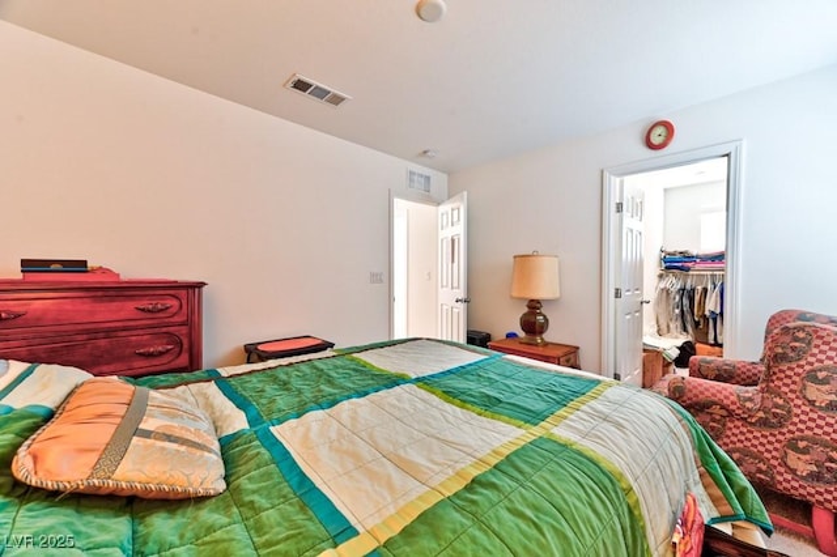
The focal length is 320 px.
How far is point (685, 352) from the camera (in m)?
3.994
